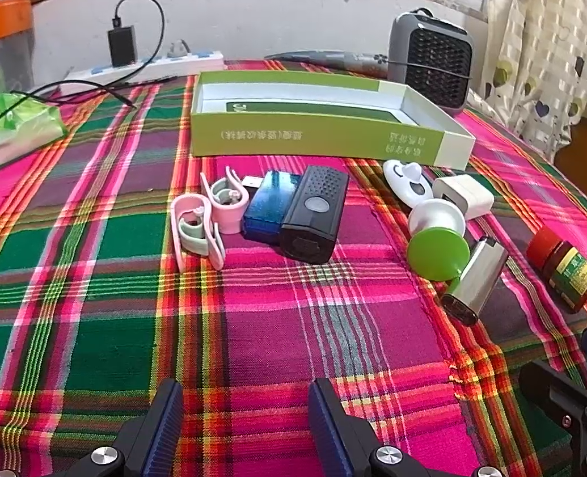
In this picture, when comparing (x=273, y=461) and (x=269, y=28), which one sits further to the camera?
(x=269, y=28)

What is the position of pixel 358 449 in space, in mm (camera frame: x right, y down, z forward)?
(18, 51, 74)

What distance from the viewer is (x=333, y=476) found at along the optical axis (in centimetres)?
7.5

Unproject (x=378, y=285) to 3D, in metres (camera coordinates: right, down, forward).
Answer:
(0.042, 0.022, 0.168)

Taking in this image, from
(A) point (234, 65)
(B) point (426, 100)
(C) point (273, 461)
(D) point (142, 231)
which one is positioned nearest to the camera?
(C) point (273, 461)

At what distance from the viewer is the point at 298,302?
153mm

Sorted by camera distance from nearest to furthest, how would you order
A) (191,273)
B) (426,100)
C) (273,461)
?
(273,461)
(191,273)
(426,100)

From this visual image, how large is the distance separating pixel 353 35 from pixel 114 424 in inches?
32.59

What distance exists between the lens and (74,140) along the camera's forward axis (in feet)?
0.918

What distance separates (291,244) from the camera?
16.8 cm

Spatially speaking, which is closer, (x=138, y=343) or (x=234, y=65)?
(x=138, y=343)

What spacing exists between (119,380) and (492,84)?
0.859 m

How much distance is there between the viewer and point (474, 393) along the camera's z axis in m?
0.126

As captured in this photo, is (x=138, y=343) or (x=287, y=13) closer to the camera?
(x=138, y=343)

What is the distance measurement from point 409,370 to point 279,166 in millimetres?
167

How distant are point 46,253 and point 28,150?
0.568 feet

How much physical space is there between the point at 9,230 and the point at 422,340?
25.2cm

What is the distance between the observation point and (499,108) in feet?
2.135

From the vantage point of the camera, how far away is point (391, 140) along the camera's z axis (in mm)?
265

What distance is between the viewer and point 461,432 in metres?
0.112

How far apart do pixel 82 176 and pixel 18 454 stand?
0.667 ft

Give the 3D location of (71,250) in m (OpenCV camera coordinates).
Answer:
(-0.122, 0.003, 0.166)

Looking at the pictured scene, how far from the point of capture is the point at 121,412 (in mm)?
103
